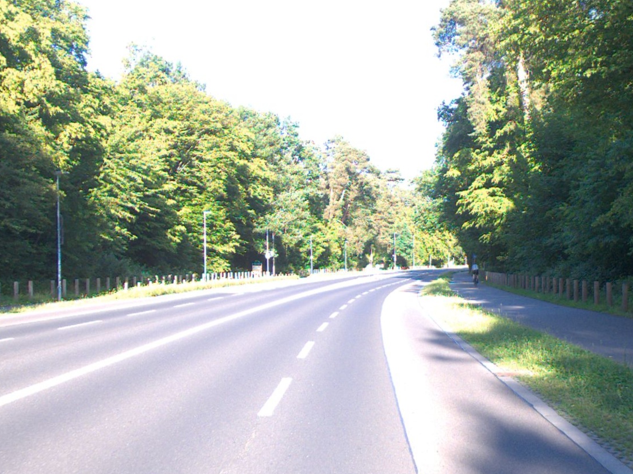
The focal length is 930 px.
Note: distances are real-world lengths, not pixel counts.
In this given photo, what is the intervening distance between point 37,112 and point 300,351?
98.7 ft

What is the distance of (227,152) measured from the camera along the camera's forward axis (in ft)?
264

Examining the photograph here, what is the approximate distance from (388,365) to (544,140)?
3444 cm

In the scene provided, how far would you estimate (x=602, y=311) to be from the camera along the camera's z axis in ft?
92.8

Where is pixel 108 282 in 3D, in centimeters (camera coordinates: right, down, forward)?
(-1104, 236, 5037)

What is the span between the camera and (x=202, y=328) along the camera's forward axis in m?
22.6

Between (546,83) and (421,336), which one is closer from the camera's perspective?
(421,336)

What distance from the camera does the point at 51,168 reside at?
39.9 metres

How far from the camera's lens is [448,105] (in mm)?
77236

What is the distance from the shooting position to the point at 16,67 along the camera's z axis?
40.8m

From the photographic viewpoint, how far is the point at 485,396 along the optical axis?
36.2ft

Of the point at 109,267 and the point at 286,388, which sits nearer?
the point at 286,388

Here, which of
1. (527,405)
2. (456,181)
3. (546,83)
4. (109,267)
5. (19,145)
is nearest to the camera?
(527,405)

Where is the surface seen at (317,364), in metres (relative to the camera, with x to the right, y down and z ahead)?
(0.03, 1.92, 14.68)

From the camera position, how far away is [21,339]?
19.2 metres

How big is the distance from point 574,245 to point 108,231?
23.2 metres

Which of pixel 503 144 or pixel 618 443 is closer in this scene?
pixel 618 443

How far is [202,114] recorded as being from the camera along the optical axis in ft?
263

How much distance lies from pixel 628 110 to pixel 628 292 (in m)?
5.18

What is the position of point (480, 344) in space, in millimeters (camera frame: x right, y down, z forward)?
(3270, 2042, 18327)

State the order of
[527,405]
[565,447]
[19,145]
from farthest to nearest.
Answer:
[19,145] > [527,405] > [565,447]

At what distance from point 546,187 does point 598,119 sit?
782 inches

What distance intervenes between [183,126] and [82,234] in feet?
106
